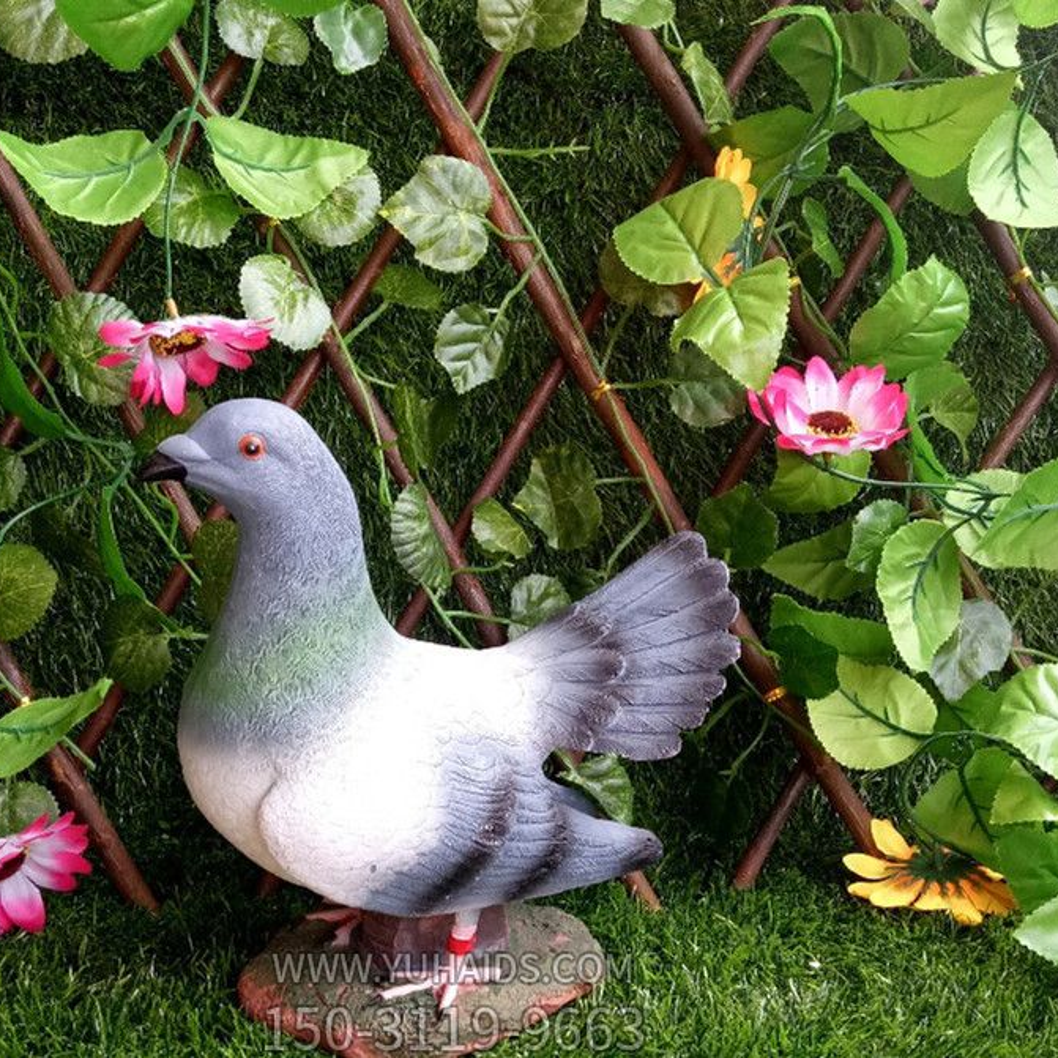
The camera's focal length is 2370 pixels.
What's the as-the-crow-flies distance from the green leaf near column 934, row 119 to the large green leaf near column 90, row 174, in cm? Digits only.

35.7

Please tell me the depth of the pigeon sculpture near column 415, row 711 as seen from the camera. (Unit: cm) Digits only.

94.5

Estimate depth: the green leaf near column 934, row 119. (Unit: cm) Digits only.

100.6

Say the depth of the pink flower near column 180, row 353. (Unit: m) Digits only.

0.975

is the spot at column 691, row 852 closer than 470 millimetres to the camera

no

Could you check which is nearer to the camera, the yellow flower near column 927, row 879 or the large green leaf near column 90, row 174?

large green leaf

